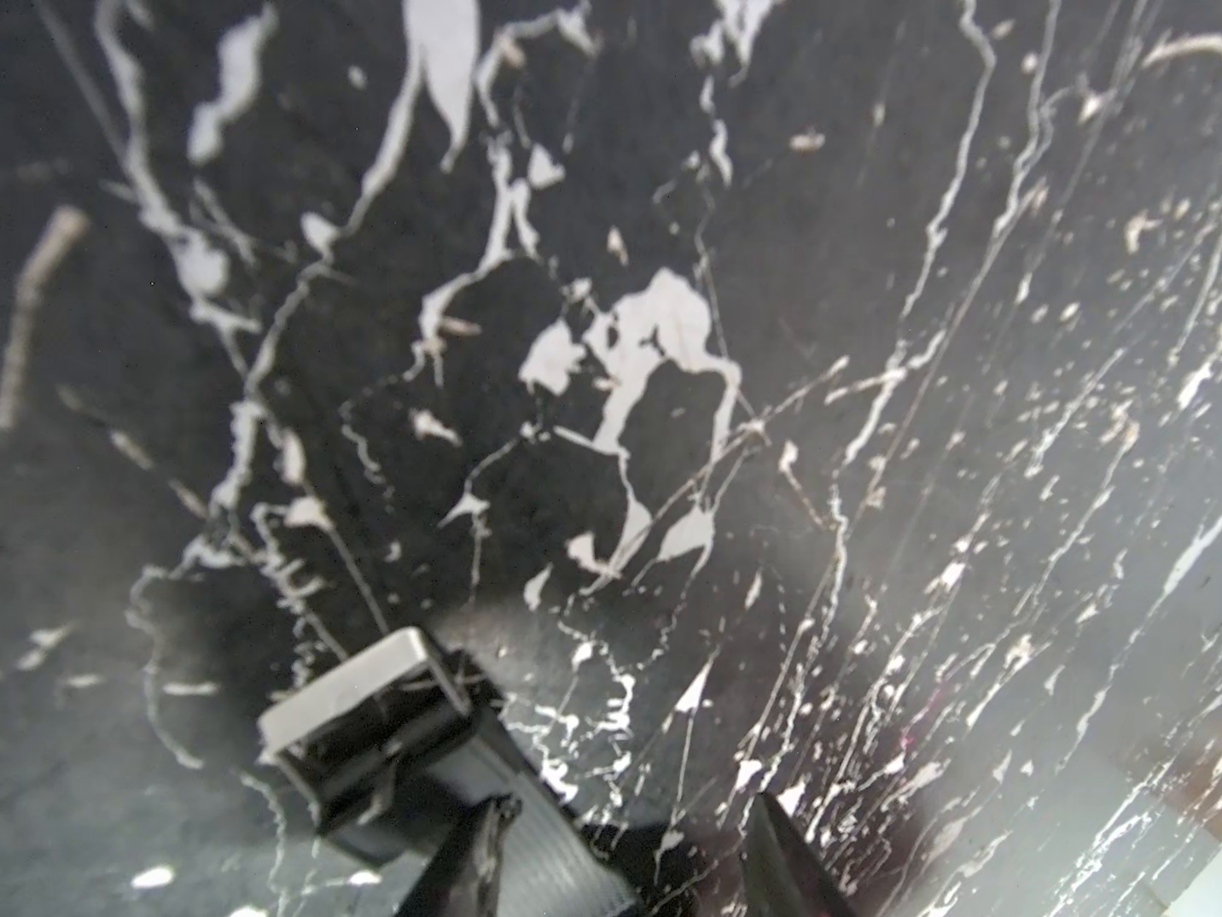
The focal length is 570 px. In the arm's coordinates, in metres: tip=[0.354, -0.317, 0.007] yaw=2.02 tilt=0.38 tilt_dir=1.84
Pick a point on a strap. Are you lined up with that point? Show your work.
Strap: pixel (550, 897)
Going straight down, the gripper lands at: (607, 768)
Error right in the picture ≈ -0.014 m
Error up in the picture ≈ -0.018 m
Picture right, in the arm's axes = (cos(yaw), sin(yaw)) = (cos(2.02), sin(2.02)) = (-0.434, 0.901)
Picture up, in the arm's axes = (-sin(yaw), cos(yaw)) = (-0.901, -0.434)
Move = error right × picture right + error up × picture up = -0.014 × (-0.434, 0.901) + (-0.018) × (-0.901, -0.434) = (0.022, -0.005) m
New position = tip + move = (0.354, -0.317) + (0.022, -0.005) = (0.376, -0.322) m
Distance to move = √(0.022² + (-0.005)²) = 0.023 m
Lined up (within 0.02 m)? 0.023 ≥ 0.02, so no
